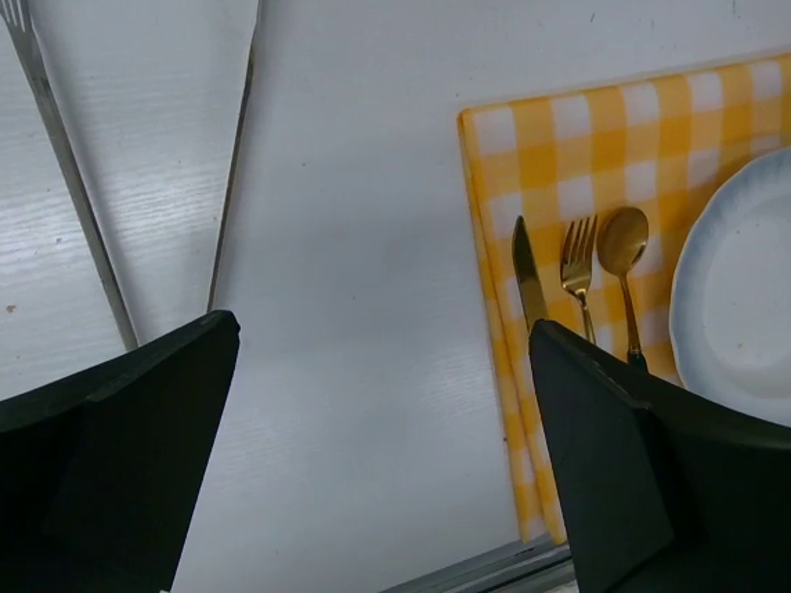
Which direction, right or left, would the fork at pixel (575, 267) travel in this view if relocated to the gripper's other side?
Answer: Left
Quick one, camera's view: which side of the spoon at pixel (625, 232) is farther from the gripper, right or left?
Answer: Right
After a vertical cut through the gripper's center, which piece, left or right, should I keep to hold on to the spoon at pixel (625, 232)?
Answer: Right
